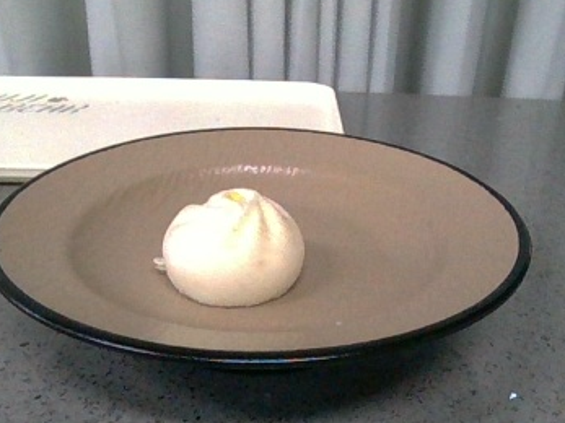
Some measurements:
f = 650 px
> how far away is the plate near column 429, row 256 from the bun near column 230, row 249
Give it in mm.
About 92 millimeters, straight-line.
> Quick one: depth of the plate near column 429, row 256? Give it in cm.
Depth: 28.3 centimeters.
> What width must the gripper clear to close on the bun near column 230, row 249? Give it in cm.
Just about 5.5 centimeters.
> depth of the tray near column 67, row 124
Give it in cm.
56.7 centimeters.
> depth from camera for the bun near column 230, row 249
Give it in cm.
Close to 24.7 centimeters.
